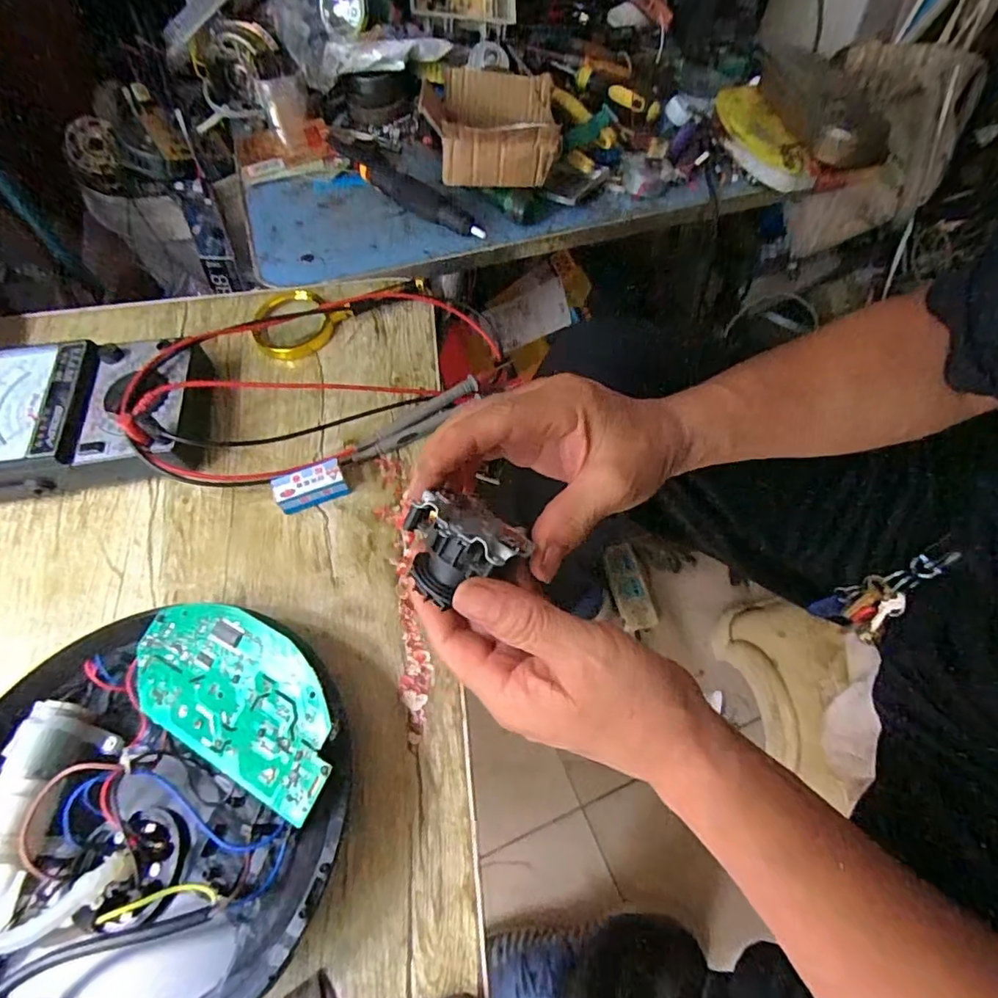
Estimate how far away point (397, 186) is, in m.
0.558
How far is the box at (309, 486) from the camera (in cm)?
40.3
